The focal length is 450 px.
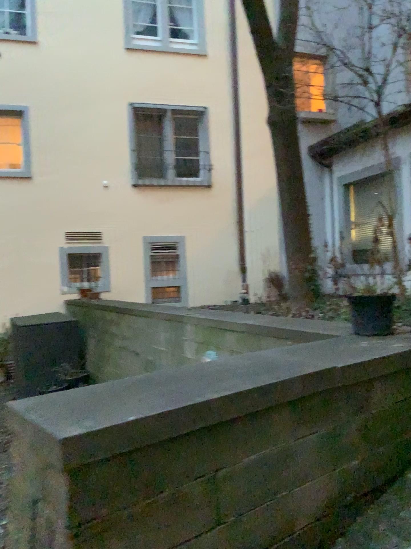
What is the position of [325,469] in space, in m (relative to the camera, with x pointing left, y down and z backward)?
(-0.46, 0.77, -1.72)

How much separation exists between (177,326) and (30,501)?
10.2ft

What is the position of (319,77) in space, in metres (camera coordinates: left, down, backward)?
(-1.14, -1.90, -4.49)

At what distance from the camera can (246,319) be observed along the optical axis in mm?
3508

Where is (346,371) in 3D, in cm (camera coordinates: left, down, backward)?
(-57, 41, -183)

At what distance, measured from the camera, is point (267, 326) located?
3.20 meters

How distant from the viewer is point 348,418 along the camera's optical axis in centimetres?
183

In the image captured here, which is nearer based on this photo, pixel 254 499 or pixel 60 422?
pixel 60 422

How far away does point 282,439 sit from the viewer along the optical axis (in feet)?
5.21

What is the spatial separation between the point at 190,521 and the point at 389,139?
426 cm

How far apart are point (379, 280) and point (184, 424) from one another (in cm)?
168

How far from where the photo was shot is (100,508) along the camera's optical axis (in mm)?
1170

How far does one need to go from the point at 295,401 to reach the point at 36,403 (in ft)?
2.91

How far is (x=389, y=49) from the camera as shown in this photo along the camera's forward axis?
161 inches

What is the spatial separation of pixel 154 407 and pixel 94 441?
0.62ft

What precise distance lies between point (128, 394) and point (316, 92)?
401 centimetres

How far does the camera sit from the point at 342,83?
4.53 metres

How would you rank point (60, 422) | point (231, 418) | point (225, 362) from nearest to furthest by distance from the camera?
point (60, 422) < point (231, 418) < point (225, 362)

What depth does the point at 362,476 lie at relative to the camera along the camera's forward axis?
6.13 feet

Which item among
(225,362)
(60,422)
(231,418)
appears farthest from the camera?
(225,362)

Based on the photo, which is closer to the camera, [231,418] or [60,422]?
[60,422]

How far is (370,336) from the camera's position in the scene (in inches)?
97.0
